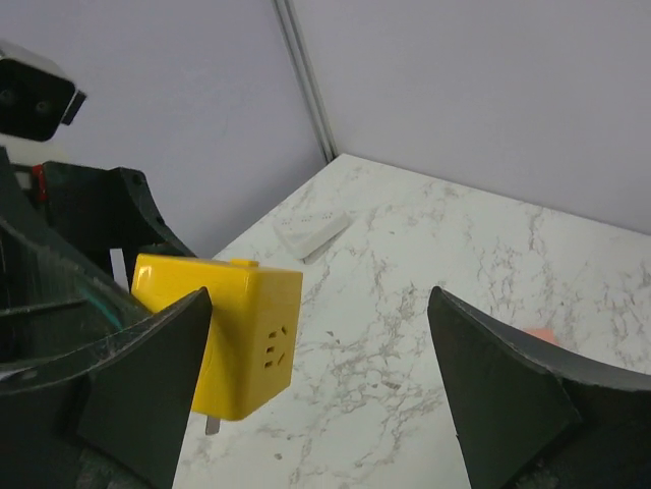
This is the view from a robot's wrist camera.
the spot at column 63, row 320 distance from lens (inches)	6
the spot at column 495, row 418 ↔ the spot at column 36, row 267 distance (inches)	7
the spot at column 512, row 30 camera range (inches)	21
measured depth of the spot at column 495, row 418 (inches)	4
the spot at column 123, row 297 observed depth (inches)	6
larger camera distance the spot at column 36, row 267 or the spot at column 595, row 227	spot at column 595, row 227
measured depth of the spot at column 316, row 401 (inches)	21
